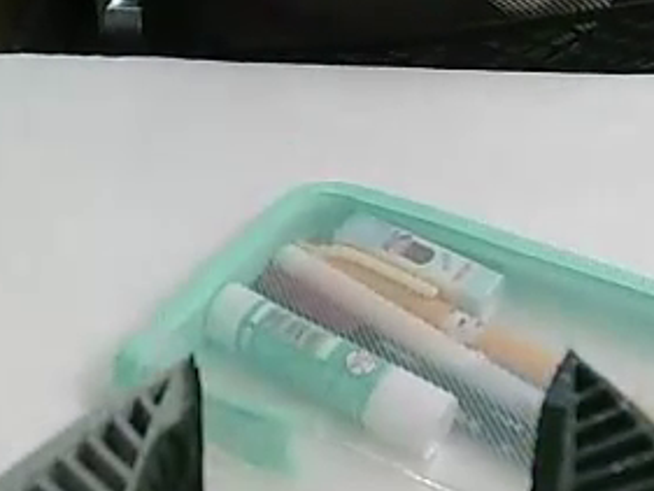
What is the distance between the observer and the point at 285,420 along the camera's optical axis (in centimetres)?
31.7

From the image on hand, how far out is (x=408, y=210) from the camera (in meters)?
0.384

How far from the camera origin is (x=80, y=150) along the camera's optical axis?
426 mm

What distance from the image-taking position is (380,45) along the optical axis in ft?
2.433

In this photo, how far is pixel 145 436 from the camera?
0.114 m

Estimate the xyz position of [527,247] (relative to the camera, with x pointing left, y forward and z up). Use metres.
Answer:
(-0.069, 0.367, -0.001)

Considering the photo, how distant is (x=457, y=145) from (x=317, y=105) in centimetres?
6.4

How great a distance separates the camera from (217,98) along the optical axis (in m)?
0.452

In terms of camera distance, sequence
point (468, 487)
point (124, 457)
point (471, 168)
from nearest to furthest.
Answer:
point (124, 457) → point (468, 487) → point (471, 168)

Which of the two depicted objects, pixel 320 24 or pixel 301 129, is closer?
pixel 301 129

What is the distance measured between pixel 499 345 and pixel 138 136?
0.591 ft

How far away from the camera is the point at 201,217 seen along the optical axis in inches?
15.37

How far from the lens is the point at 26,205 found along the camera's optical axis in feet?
1.309

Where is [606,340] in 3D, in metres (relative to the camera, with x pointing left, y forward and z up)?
(-0.088, 0.342, -0.030)

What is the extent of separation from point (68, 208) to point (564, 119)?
202mm

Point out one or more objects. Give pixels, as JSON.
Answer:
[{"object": "stationery", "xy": [380, 324]}]

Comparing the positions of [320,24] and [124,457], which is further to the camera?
[320,24]

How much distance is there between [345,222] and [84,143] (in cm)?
11.9
